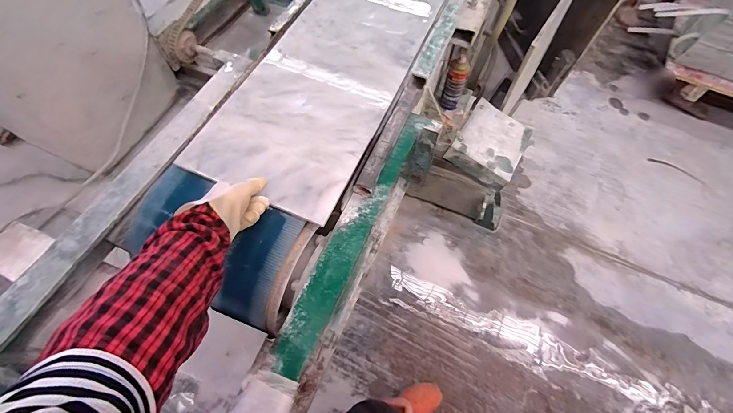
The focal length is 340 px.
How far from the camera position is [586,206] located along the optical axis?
1.418 m

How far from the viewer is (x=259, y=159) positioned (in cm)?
61.8

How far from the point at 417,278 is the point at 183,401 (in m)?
0.865

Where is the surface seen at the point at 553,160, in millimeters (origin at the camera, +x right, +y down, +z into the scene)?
(848, -208, 1524)

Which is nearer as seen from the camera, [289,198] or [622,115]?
[289,198]

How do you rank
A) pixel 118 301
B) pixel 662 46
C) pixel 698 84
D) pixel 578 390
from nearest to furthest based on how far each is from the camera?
pixel 118 301, pixel 578 390, pixel 698 84, pixel 662 46

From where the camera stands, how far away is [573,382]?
3.609 feet

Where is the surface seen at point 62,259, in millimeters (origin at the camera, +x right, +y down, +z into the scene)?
(-499, 87, 553)

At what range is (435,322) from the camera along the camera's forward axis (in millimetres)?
1192

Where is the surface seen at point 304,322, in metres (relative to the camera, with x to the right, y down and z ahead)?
(-0.095, 0.178, 0.517)

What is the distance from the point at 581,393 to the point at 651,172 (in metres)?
1.060

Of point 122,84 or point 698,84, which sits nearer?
point 122,84

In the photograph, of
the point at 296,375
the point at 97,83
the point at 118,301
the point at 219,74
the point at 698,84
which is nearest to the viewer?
the point at 118,301

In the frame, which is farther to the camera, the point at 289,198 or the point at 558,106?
the point at 558,106

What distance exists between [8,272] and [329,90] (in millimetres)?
693

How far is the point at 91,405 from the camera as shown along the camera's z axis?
0.208 meters

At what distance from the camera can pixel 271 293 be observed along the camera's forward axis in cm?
54.8

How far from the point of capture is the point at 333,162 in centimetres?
62.1

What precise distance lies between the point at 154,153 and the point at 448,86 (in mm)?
834

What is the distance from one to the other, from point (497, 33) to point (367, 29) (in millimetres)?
621

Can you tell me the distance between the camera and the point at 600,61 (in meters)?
1.860

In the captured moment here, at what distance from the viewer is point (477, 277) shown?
4.273ft

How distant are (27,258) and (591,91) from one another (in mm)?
2244
